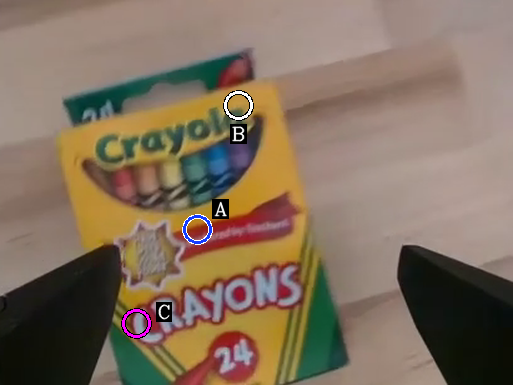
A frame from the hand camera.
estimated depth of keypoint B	0.12m
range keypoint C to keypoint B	0.07m
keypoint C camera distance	0.12m
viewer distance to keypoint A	0.12m
